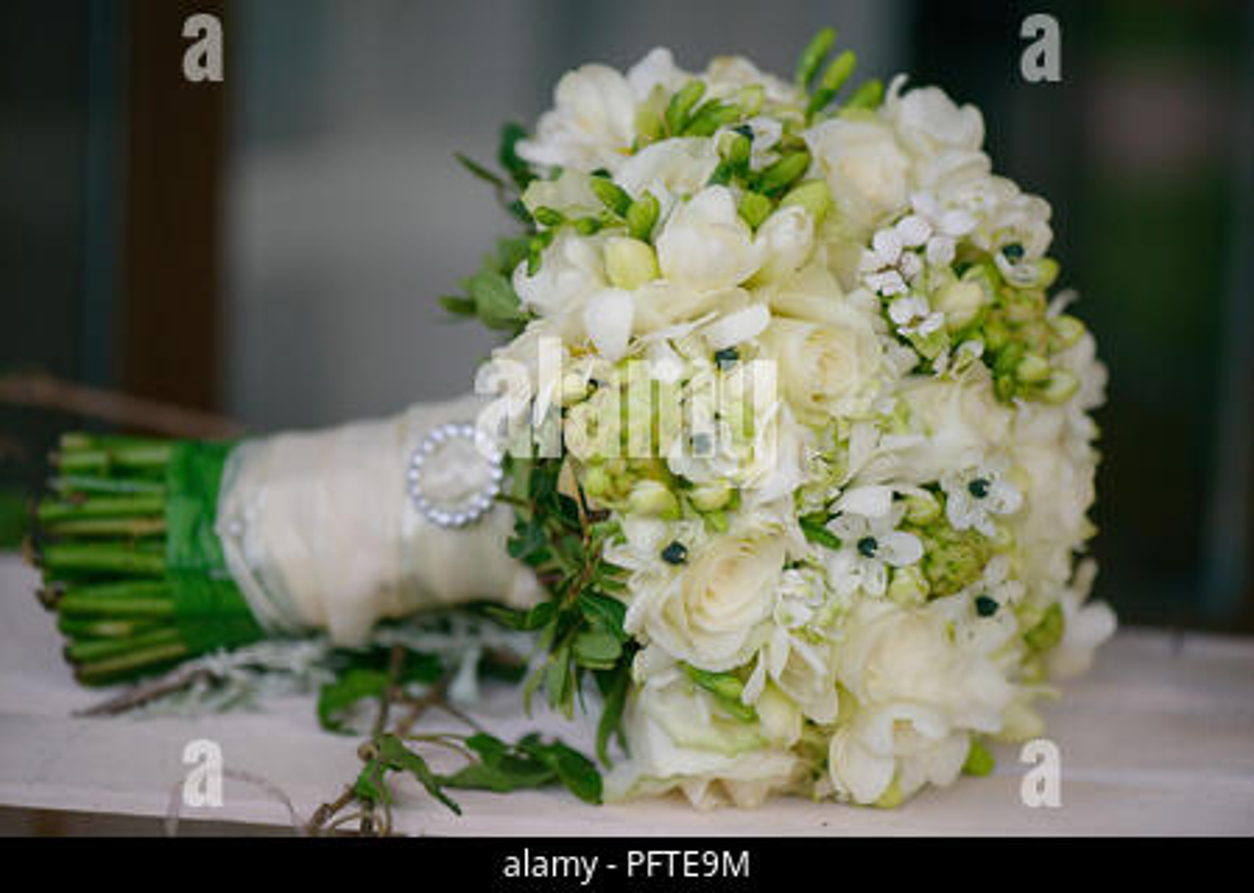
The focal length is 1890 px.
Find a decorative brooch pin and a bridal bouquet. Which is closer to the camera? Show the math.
Decorative brooch pin: at (439, 453), depth ≈ 59.8 cm
Bridal bouquet: at (682, 450), depth ≈ 48.7 cm
Comparison: 48.7 < 59.8
Closer: bridal bouquet
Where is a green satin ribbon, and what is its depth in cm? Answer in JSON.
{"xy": [202, 553], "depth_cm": 60.8}
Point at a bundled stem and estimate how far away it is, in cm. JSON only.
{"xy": [107, 556], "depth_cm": 61.0}
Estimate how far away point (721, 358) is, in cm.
49.0
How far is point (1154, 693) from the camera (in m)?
0.623
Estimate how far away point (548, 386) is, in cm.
49.3
